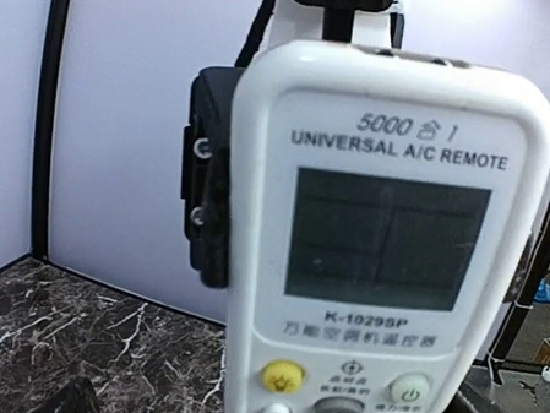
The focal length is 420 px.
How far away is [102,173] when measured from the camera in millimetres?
810

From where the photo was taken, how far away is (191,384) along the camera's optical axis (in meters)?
0.59

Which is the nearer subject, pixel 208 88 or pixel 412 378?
pixel 412 378

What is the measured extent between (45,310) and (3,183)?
0.28m

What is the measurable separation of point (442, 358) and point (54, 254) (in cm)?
98.2

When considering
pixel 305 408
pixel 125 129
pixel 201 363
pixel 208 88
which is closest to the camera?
pixel 305 408

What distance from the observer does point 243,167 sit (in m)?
0.06

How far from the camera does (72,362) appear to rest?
563mm

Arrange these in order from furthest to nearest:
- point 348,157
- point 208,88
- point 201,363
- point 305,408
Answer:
point 201,363 > point 208,88 > point 305,408 > point 348,157

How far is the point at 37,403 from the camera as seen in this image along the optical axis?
0.46 m

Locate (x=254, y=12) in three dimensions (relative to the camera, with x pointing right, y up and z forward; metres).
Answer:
(-0.034, 0.332, 0.669)

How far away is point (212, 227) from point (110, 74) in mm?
788

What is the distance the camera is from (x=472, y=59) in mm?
619

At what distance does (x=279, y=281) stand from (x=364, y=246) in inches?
0.61

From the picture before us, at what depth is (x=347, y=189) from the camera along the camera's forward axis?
63mm

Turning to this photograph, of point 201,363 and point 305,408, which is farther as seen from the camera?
point 201,363

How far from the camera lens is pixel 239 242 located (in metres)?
0.07

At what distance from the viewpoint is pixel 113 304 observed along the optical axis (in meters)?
0.73

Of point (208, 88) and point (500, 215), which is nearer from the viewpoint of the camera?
point (500, 215)

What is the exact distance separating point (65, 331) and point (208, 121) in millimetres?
660

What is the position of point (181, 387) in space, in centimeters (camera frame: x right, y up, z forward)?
(-13.6, -27.3, 58.1)

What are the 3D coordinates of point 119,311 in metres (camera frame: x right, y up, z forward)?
(-0.283, -0.197, 0.721)

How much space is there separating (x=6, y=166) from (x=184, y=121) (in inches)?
14.96
